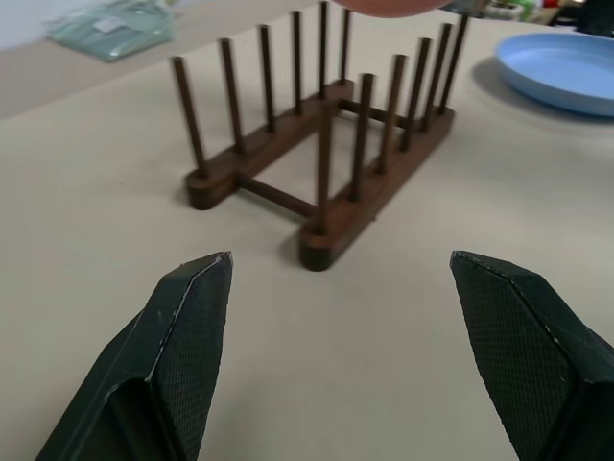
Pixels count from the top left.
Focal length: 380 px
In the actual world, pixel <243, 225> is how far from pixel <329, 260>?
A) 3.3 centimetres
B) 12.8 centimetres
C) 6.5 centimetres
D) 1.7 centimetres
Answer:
C
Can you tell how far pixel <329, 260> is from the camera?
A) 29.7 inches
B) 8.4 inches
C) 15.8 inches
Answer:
B
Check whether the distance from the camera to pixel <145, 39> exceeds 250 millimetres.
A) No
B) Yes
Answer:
B
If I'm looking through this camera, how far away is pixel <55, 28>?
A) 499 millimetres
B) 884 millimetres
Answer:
A
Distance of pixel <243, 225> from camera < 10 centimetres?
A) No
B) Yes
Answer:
A
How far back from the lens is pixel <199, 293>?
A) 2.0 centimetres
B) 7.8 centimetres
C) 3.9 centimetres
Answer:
B
